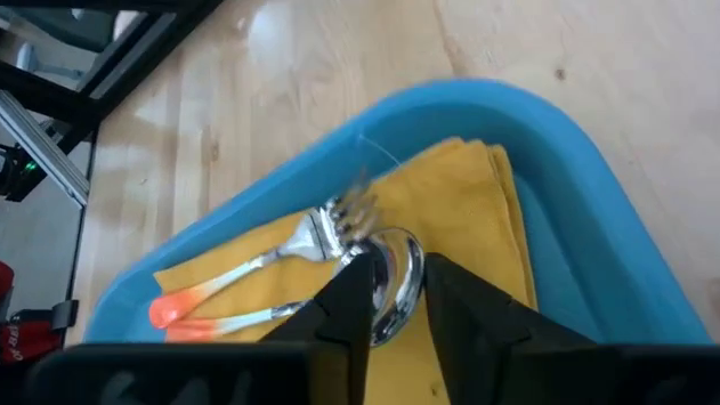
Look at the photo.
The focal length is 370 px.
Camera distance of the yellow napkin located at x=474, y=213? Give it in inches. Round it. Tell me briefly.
It's roughly 5 inches from the lens.
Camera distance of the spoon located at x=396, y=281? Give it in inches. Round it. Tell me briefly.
It's roughly 5 inches from the lens.
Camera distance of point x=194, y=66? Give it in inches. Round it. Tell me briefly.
It's roughly 13 inches from the lens.
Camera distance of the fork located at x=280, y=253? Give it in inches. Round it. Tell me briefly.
It's roughly 7 inches from the lens.
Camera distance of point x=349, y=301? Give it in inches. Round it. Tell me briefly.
It's roughly 3 inches from the lens.
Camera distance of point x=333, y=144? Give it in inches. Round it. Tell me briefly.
It's roughly 6 inches from the lens.
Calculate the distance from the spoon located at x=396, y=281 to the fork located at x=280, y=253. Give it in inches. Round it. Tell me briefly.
approx 3 inches
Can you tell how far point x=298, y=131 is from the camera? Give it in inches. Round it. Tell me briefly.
It's 9 inches away.
